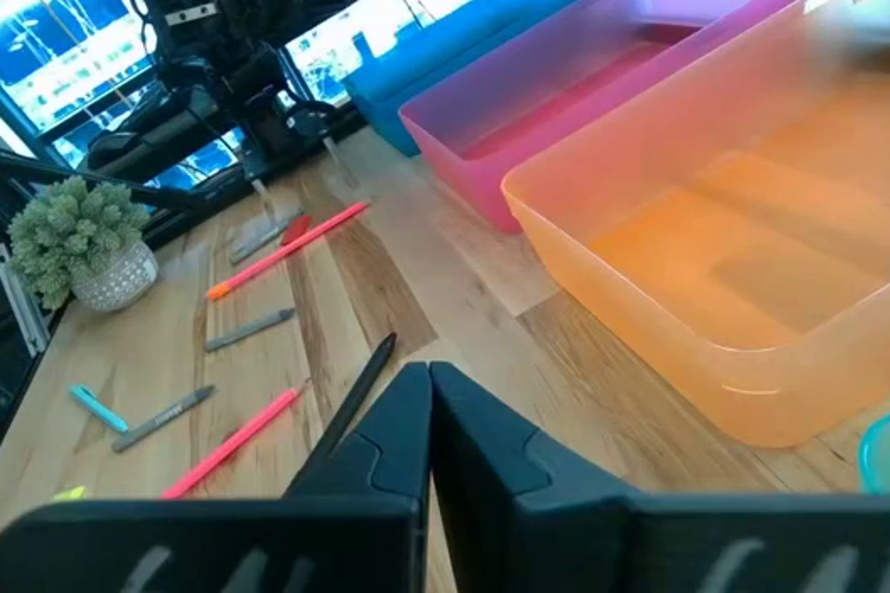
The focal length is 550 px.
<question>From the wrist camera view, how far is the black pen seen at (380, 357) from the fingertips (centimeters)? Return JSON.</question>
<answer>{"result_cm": 24.2}</answer>
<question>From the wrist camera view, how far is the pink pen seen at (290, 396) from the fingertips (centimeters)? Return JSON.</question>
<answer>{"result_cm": 26.8}</answer>
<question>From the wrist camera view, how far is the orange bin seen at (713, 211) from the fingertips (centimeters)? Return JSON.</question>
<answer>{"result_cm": 28.4}</answer>
